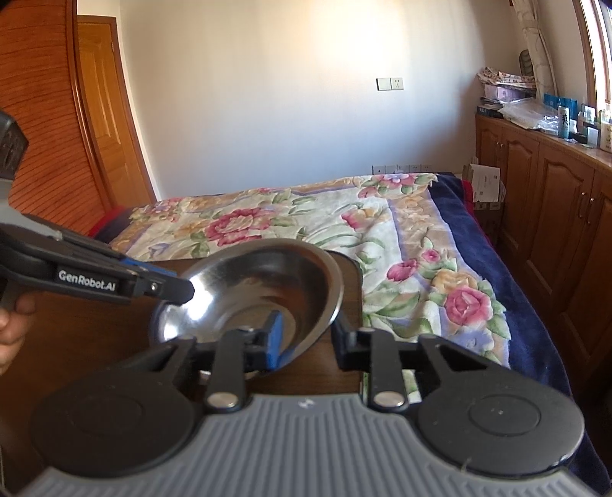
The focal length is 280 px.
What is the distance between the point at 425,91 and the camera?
4.989 ft

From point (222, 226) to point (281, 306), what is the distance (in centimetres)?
92.1

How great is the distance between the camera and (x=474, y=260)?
654 mm

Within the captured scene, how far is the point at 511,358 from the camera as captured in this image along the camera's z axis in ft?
1.283

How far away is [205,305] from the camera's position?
0.198 metres

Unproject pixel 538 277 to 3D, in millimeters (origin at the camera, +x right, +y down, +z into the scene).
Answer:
(1094, 123, 1008)

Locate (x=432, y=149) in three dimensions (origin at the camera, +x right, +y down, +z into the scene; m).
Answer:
(0.855, -0.699, 1.725)

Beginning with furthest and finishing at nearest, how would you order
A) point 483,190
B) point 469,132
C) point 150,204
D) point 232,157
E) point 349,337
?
1. point 232,157
2. point 469,132
3. point 483,190
4. point 150,204
5. point 349,337

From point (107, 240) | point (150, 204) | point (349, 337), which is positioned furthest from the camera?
point (150, 204)

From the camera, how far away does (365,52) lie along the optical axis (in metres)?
1.447

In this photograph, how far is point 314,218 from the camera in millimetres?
981

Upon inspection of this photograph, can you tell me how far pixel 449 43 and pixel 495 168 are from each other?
880 mm

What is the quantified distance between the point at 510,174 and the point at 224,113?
73.98 inches

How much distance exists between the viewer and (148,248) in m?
0.954

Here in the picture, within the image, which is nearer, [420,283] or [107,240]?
[420,283]

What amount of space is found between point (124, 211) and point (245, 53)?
1.279m

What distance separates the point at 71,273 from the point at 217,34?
2088 mm

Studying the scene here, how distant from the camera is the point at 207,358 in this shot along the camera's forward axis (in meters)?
0.083

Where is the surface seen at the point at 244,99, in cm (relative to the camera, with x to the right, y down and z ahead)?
(-42.9, -104.1, 171.7)

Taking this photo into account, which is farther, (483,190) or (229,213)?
(483,190)

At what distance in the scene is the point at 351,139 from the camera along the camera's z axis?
1784 mm

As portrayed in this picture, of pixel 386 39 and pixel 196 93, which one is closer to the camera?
pixel 386 39

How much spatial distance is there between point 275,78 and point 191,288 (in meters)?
1.856
